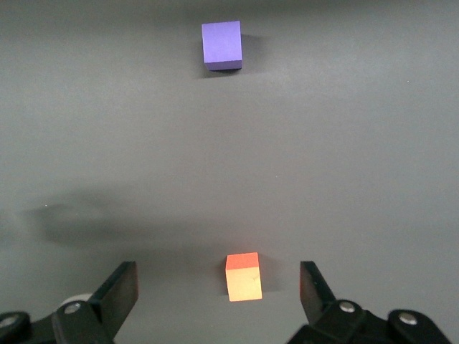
(1) How wide is the orange block at (243, 276) where the fingers would close on it? Answer in a sentence.
Solution: In reality, the orange block at (243, 276) is 2.5 inches wide.
(2) Can you tell how far the purple block at (221, 44) is from the camera? Answer in a sentence.
Solution: The image puts the purple block at (221, 44) at a depth of 17.3 inches.
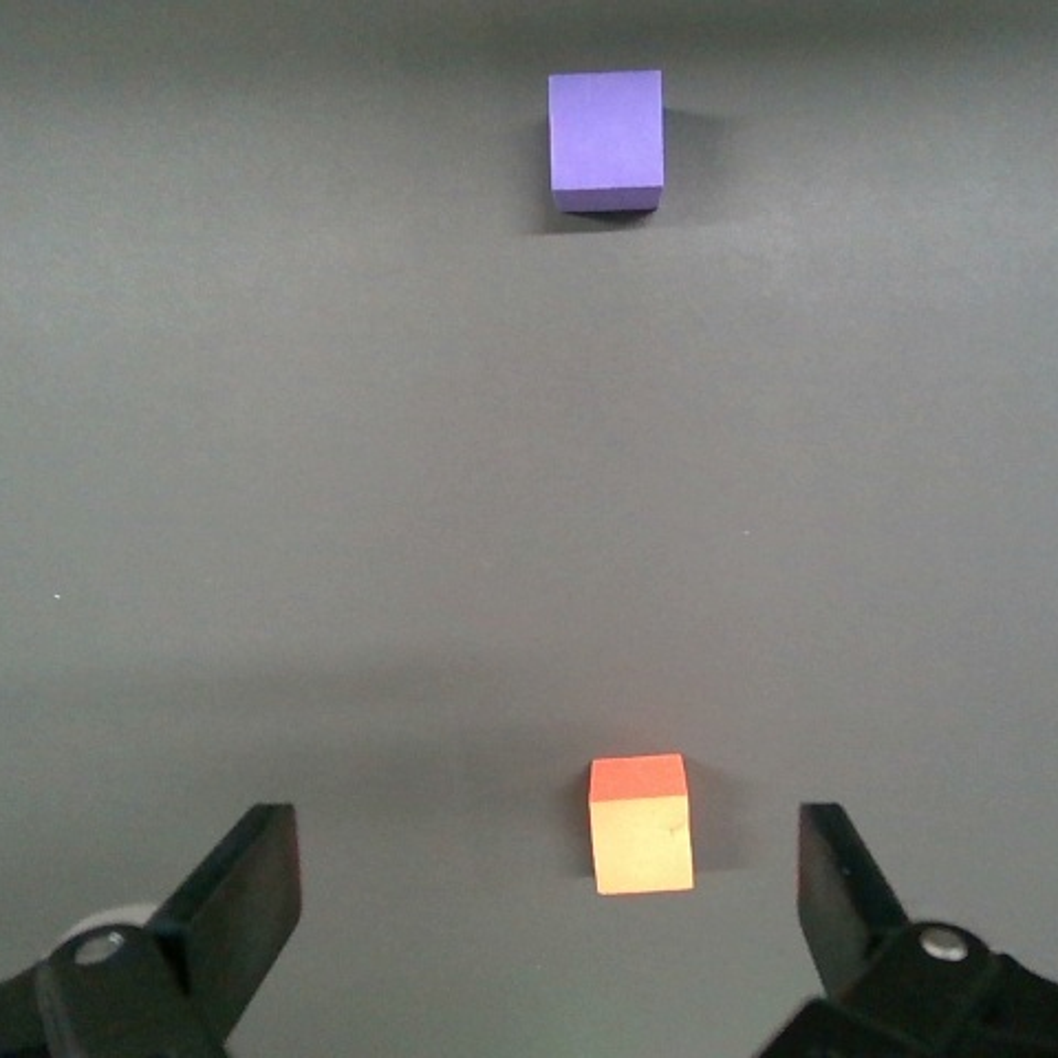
(3) Can you tell how far the purple block at (607, 139) is from the camera? Answer in a sentence.
Solution: The image puts the purple block at (607, 139) at a depth of 18.1 inches.
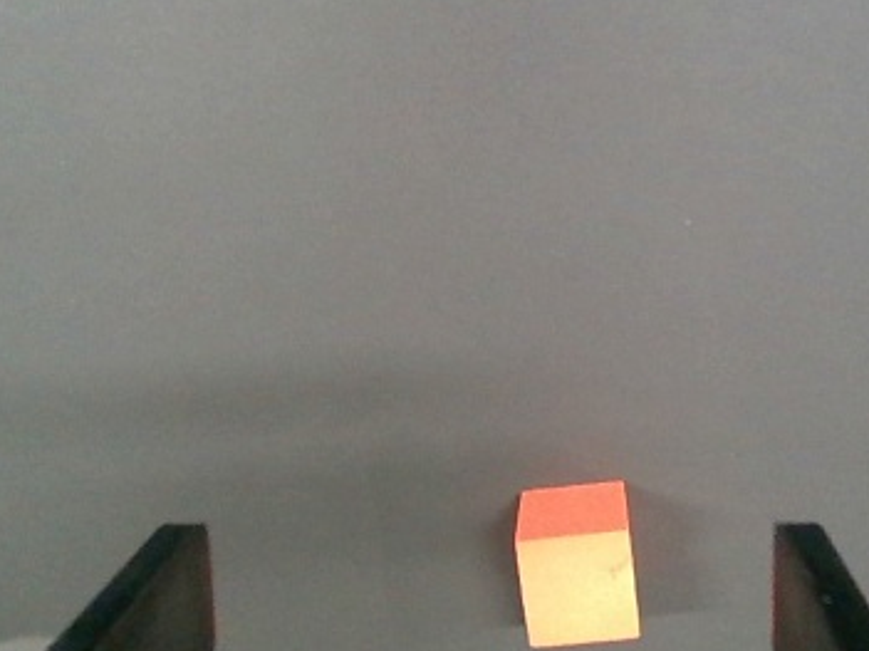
(4) Can you tell how far the orange block at (575, 565) is from the camera? Answer in a sentence.
Solution: The image puts the orange block at (575, 565) at a depth of 20.1 inches.
